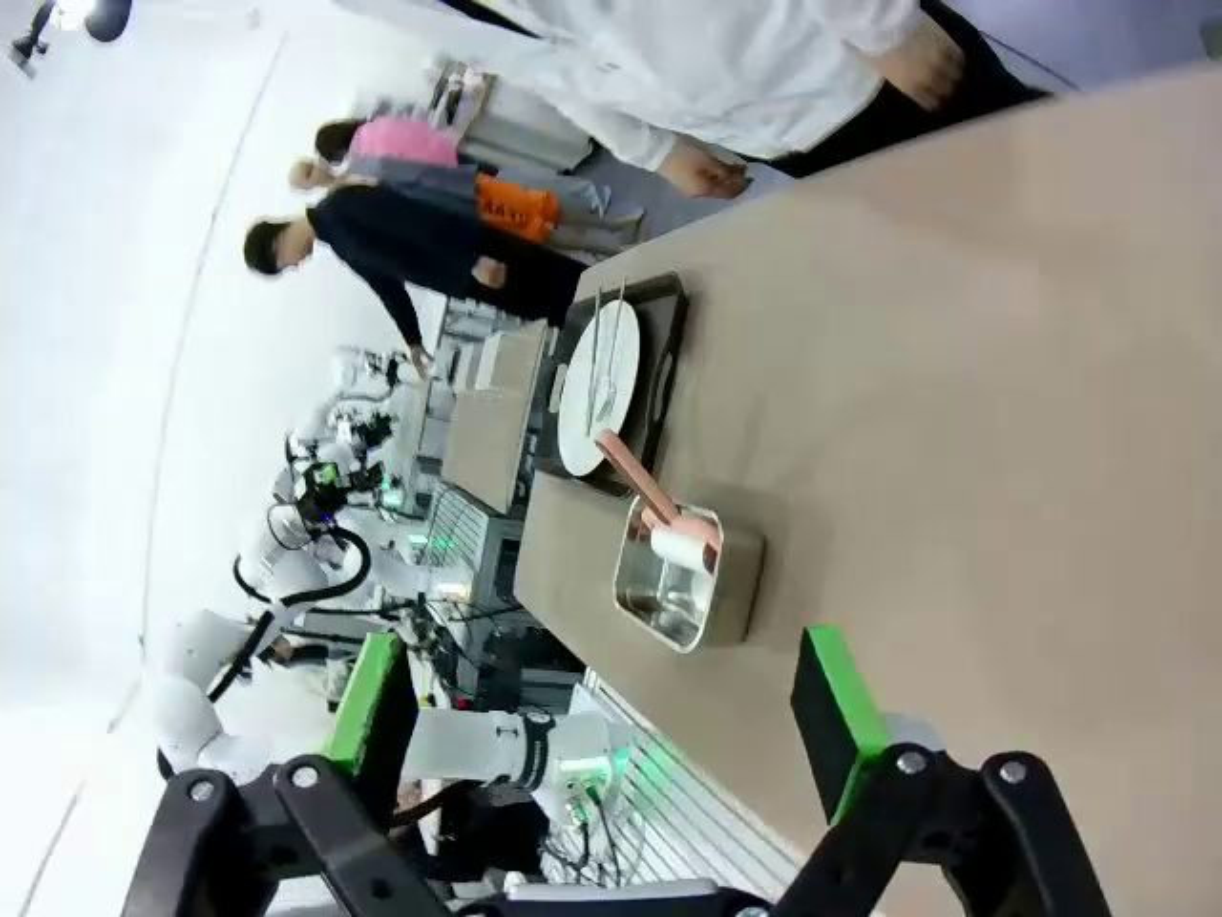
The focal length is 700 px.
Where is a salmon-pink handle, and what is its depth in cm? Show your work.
Pixel: (608, 440)
Edge pixels: (600, 432), (673, 520)
Span in pixels = √((673 - 600)² + (520 - 432)²) = 114 px
Actual span ≈ 10.6 cm
Distance from the camera = focal length · actual span / span in pixels = 700 · 10.6 / 114 = 65.1 cm
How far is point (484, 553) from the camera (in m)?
2.078
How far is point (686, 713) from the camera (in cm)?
66.5
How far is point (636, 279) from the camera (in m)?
0.980
